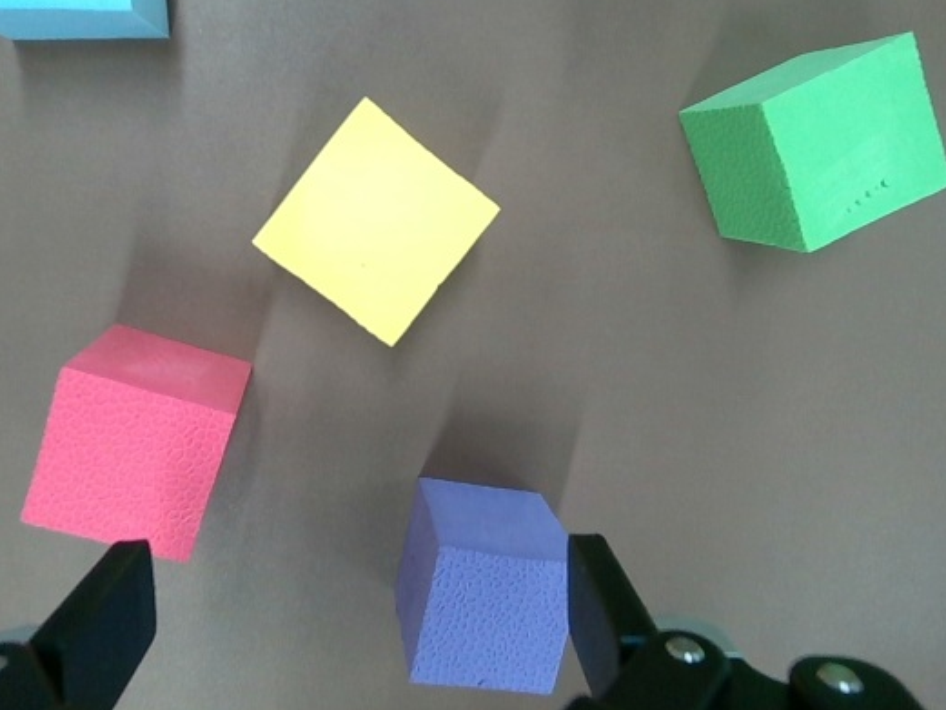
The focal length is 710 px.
Prompt: Distance between end-effector fingertips and the purple block at pixel column 482, row 589?
Response: approx. 0.125 metres

Prompt: Tell me the sideways offset of the green cube relative to the end effector.
Response: 0.157 metres right

Prompt: distance left right from fingers to the red block at pixel column 142, row 416?
Response: 0.079 metres left

Prompt: If the end effector should aim straight at the yellow block at pixel column 380, row 218, what in-plane move is needed?
Response: 0.003 metres right, then 0.076 metres up

